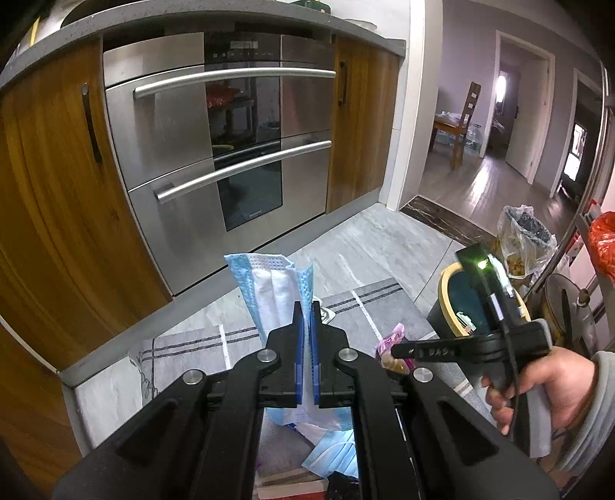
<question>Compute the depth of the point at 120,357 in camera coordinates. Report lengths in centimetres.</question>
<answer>48.6 cm.</answer>
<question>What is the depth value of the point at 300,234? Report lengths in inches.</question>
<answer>32.7 in.</answer>
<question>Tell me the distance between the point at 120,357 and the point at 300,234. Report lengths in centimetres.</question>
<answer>72.8 cm.</answer>
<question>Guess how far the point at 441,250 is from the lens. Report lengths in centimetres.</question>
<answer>88.3 cm.</answer>
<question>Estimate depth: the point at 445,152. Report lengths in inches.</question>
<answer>84.4 in.</answer>
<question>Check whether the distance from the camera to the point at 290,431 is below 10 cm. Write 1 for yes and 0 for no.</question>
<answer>0</answer>
